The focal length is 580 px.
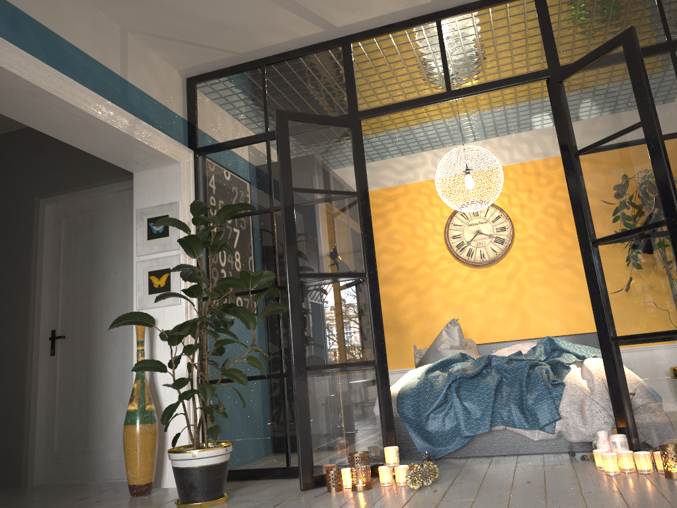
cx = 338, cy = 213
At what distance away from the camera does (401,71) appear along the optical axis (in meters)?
4.11

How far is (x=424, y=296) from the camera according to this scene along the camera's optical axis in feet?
20.9

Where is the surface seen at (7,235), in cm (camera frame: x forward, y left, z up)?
(505, 286, -18)

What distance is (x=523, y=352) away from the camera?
16.4ft

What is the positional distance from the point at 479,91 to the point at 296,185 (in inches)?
53.9

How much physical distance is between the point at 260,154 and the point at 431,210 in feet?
9.13

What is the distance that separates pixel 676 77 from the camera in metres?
3.53

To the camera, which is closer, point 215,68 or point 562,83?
point 562,83

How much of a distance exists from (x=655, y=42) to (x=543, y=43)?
0.66 meters

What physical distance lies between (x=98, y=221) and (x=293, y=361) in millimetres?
2468

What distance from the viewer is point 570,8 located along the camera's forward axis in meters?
3.83

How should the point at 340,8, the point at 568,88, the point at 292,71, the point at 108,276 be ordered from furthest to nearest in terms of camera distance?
the point at 108,276 > the point at 292,71 > the point at 340,8 > the point at 568,88

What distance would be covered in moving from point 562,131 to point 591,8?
86cm

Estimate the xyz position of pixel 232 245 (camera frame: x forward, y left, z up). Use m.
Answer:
(4.23, 0.77, -0.23)

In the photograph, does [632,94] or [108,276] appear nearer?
[632,94]

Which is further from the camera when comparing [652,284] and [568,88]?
[568,88]

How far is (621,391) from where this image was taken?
10.5 ft

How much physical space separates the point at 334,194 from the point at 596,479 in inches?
85.3

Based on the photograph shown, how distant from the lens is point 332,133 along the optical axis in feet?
13.1

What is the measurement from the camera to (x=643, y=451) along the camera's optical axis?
2951 mm

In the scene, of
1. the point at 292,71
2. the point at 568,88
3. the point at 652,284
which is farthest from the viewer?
the point at 292,71

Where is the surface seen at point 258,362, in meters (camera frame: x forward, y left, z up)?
(3.44, 0.47, -0.87)

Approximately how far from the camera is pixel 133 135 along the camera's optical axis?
3836 mm
